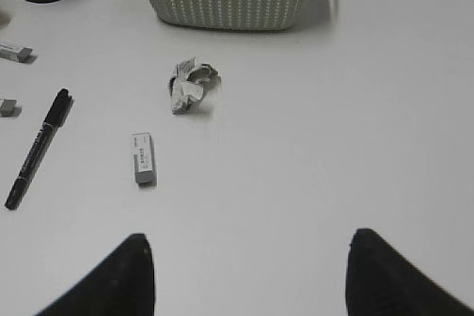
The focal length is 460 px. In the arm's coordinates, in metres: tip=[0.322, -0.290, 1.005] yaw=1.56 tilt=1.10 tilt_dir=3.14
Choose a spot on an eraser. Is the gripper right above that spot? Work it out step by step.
Eraser: at (142, 140)
Spot straight below the gripper: below the picture
Offset right in the picture ≈ -0.100 m
Offset up in the picture ≈ 0.233 m
Picture right, in the arm's axes = (cos(yaw), sin(yaw)) = (cos(1.56), sin(1.56)) = (0.011, 1.000)
Picture up, in the arm's axes = (-sin(yaw), cos(yaw)) = (-1.000, 0.011)
Move = offset right * picture right + offset up * picture up = -0.100 * (0.011, 1.000) + 0.233 * (-1.000, 0.011) = (-0.234, -0.097) m
Target = tip + move = (0.322, -0.290) + (-0.234, -0.097) = (0.088, -0.387) m
Length of the move = sqrt((-0.234)^2 + (-0.097)^2) = 0.253 m
Lined up (within 0.02 m)? 0.253 >= 0.02, so no
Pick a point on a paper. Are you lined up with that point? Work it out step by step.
Paper: at (186, 90)
Spot straight below the gripper: below the picture
Offset right in the picture ≈ -0.063 m
Offset up in the picture ≈ 0.291 m
Picture right, in the arm's axes = (cos(yaw), sin(yaw)) = (cos(1.56), sin(1.56)) = (0.011, 1.000)
Picture up, in the arm's axes = (-sin(yaw), cos(yaw)) = (-1.000, 0.011)
Move = offset right * picture right + offset up * picture up = -0.063 * (0.011, 1.000) + 0.291 * (-1.000, 0.011) = (-0.292, -0.060) m
Target = tip + move = (0.322, -0.290) + (-0.292, -0.060) = (0.030, -0.350) m
Length of the move = sqrt((-0.292)^2 + (-0.060)^2) = 0.298 m
Lined up (within 0.02 m)? 0.298 >= 0.02, so no
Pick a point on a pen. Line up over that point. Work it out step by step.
Pen: at (55, 117)
Spot straight below the gripper: below the picture
Offset right in the picture ≈ -0.185 m
Offset up in the picture ≈ 0.262 m
Picture right, in the arm's axes = (cos(yaw), sin(yaw)) = (cos(1.56), sin(1.56)) = (0.011, 1.000)
Picture up, in the arm's axes = (-sin(yaw), cos(yaw)) = (-1.000, 0.011)
Move = offset right * picture right + offset up * picture up = -0.185 * (0.011, 1.000) + 0.262 * (-1.000, 0.011) = (-0.264, -0.182) m
Target = tip + move = (0.322, -0.290) + (-0.264, -0.182) = (0.058, -0.472) m
Length of the move = sqrt((-0.264)^2 + (-0.182)^2) = 0.321 m
Already lined up (within 0.02 m)? 0.321 >= 0.02, so no
